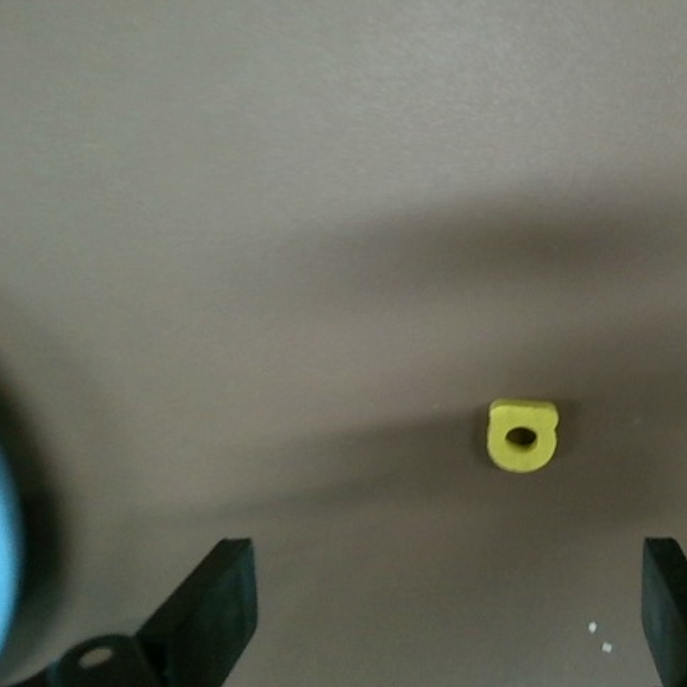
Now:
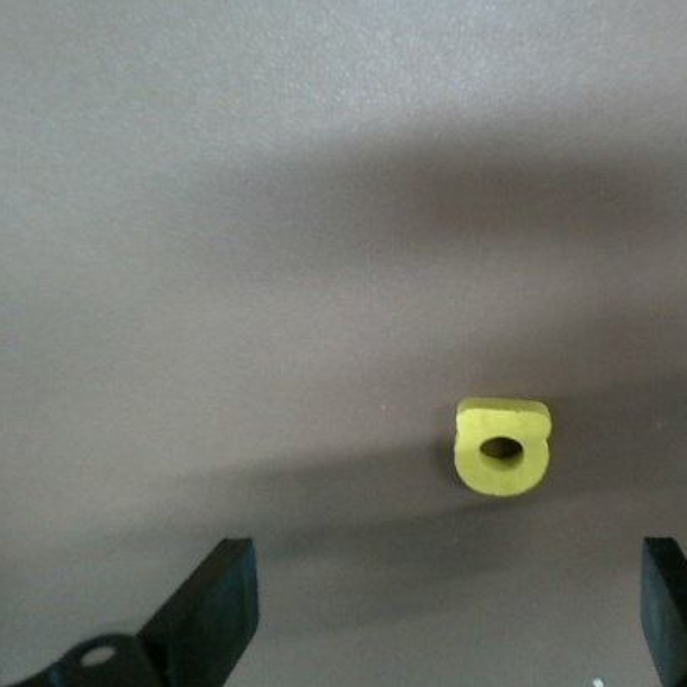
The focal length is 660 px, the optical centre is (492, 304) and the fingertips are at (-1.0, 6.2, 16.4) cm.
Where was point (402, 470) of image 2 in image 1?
[448, 451]
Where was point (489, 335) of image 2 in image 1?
[514, 351]
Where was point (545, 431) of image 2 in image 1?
[554, 423]
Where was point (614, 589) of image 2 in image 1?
[604, 548]
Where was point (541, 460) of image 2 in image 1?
[551, 445]
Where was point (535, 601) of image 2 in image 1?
[544, 556]
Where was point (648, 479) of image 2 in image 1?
[628, 460]
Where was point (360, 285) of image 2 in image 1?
[422, 317]
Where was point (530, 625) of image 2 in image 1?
[540, 576]
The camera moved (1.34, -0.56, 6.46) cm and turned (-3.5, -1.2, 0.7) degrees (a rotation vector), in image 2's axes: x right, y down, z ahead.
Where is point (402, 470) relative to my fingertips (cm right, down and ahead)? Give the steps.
In image 1: (448, 451)
Lens distortion: small
Without the rotation = (448, 451) rotated by (3.5, 1.2, -0.7) degrees = (464, 409)
Parallax in x = 464 − 402 = 62 px
Pixels from centre = 464 − 492 = -28 px
Depth = (focal length × move right − pixels from centre × move ahead) ÷ parallax = (660 × 1.34 − (-28) × 6.46) ÷ 62 = (884.4 − (-180.88)) ÷ 62 = 1065.28 ÷ 62 = 17.2 cm
Right of the camera = (x − centre x) × depth ÷ focal length = (402 − 492) × 17.2 ÷ 660 = -2.3 cm
Down from the camera = (y − centre y) × depth ÷ focal length = (470 − 304) × 17.2 ÷ 660 = 4.3 cm
Offset = (right, down, depth) − fingertips = (-2.3, 4.3, 17.2) − (-1.0, 6.2, 16.4) = (-1.3, -1.9, 0.8) cm
Between the fingers? no
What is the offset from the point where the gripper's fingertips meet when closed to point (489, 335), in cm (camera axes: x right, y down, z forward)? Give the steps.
In image 1: (514, 351)
Lens distortion: small
Without the rotation = (514, 351) rotated by (3.5, 1.2, -0.7) degrees = (528, 310)
Parallax in x = 528 − 489 = 39 px
Pixels from centre = 528 − 492 = 36 px
Depth = (focal length × move right − pixels from centre × move ahead) ÷ parallax = (660 × 1.34 − 36 × 6.46) ÷ 39 = (884.4 − 232.56) ÷ 39 = 651.84 ÷ 39 = 16.7 cm
Right of the camera = (x − centre x) × depth ÷ focal length = (489 − 492) × 16.7 ÷ 660 = -0.1 cm
Down from the camera = (y − centre y) × depth ÷ focal length = (335 − 304) × 16.7 ÷ 660 = 0.8 cm
Offset = (right, down, depth) − fingertips = (-0.1, 0.8, 16.7) − (-1.0, 6.2, 16.4) = (0.9, -5.4, 0.3) cm
Between the fingers? no
